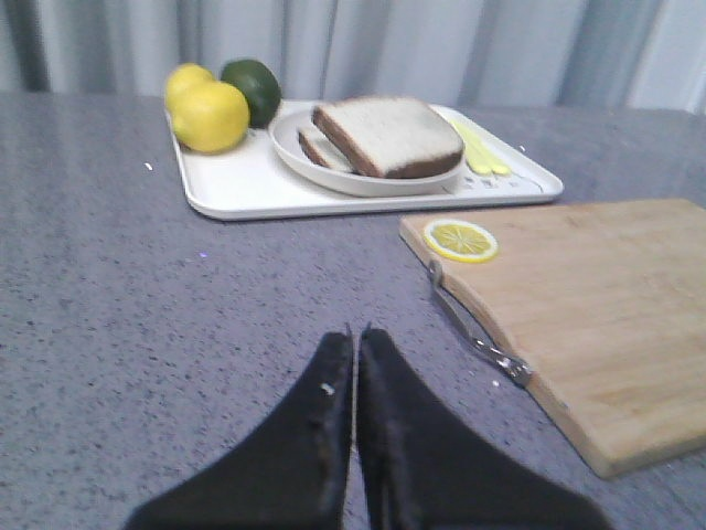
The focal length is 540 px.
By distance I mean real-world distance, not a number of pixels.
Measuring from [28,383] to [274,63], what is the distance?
524 mm

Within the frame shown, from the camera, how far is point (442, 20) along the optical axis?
769 mm

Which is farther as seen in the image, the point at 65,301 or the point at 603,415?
the point at 65,301

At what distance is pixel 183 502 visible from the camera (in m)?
0.06

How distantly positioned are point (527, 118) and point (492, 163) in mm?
250

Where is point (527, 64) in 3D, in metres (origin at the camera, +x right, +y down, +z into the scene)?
(0.274, -0.276, 0.857)

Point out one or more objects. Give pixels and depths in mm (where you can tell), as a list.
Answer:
- tray (237,188): 486 mm
- bowl (289,147)
- bread (388,133): 519 mm

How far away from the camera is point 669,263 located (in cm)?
43.4

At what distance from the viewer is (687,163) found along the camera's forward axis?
2.363ft

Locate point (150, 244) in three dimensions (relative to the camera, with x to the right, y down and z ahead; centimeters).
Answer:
(-14.9, 0.3, 39.8)

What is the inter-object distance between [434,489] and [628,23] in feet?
3.24

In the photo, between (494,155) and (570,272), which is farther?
(494,155)

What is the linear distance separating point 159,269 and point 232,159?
0.19 meters

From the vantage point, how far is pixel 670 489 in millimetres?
268

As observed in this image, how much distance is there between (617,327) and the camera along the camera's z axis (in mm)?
350

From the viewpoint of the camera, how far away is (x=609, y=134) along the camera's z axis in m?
0.79

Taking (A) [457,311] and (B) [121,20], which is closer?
(A) [457,311]

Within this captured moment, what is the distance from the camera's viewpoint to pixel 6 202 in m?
0.42
